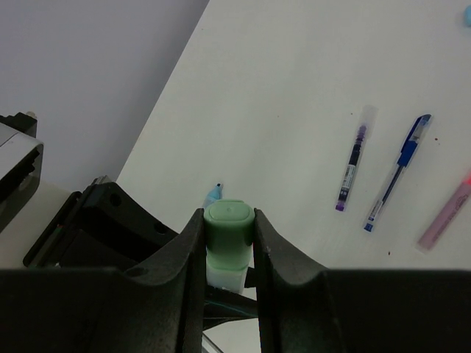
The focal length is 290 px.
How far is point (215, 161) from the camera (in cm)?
49.1
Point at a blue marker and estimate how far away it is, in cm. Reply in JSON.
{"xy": [414, 137], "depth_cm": 32.4}
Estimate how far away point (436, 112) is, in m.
0.325
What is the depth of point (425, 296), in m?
0.033
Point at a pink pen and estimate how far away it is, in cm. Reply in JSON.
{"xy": [430, 237], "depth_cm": 28.8}
